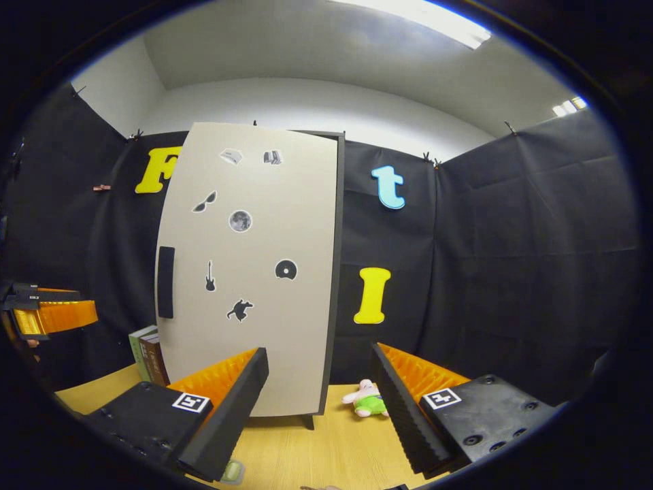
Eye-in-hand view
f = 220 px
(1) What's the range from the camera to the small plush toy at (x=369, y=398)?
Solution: 520 mm
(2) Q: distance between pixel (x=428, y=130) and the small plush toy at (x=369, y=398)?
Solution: 1781 mm
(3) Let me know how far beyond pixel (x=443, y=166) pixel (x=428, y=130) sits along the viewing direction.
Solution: 189 mm
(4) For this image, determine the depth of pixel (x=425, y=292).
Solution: 1026 mm
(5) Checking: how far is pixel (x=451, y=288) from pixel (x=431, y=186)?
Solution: 644 mm
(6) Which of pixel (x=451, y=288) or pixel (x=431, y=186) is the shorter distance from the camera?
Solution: Pixel (x=451, y=288)
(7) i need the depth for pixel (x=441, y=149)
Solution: 1236 mm
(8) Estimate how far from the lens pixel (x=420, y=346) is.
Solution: 980 mm
